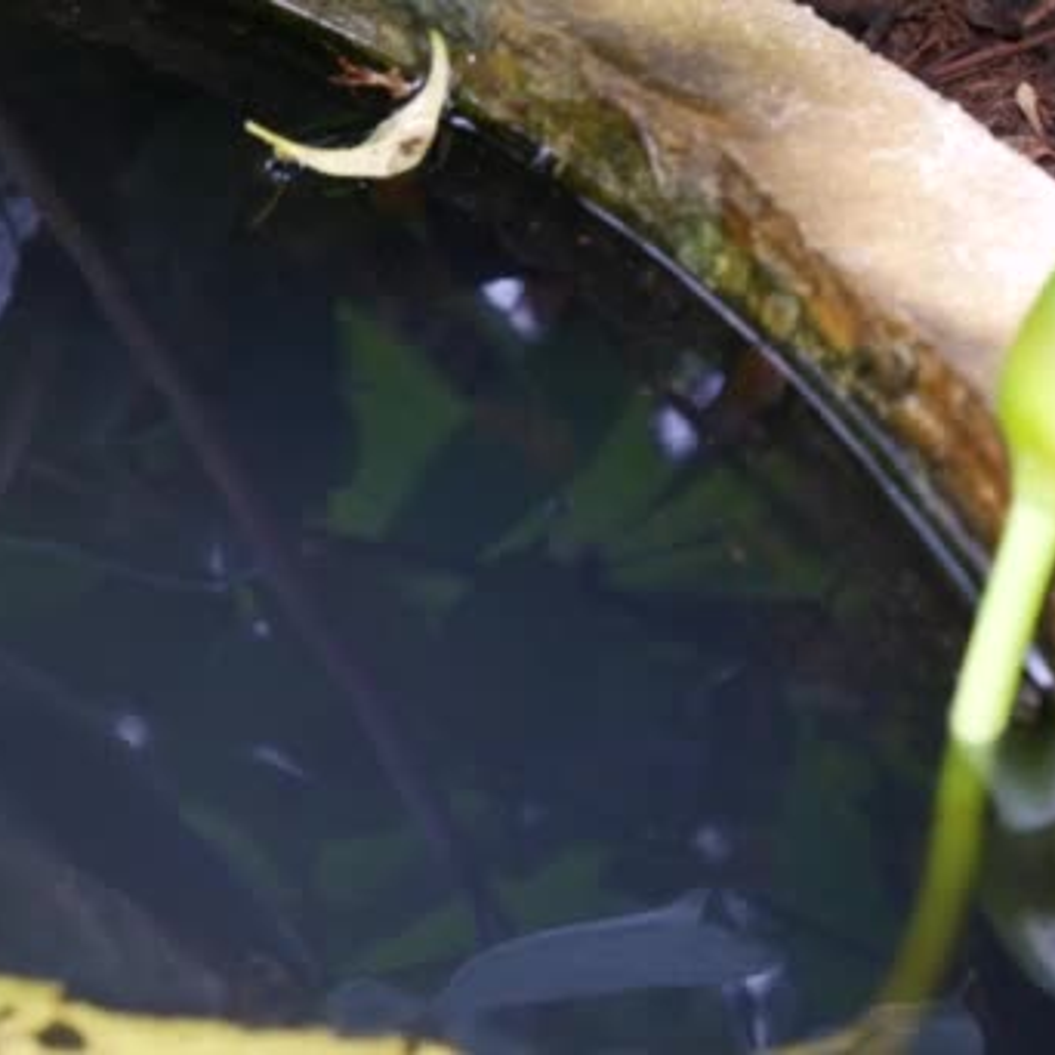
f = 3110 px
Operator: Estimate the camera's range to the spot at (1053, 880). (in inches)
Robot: 32.7 inches
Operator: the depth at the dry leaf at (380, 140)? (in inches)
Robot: 41.2 inches
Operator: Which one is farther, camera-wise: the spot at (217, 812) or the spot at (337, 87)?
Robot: The spot at (337, 87)
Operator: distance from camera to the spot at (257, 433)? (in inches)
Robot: 38.3 inches
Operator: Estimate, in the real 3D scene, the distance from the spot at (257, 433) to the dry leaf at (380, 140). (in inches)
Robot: 5.2 inches
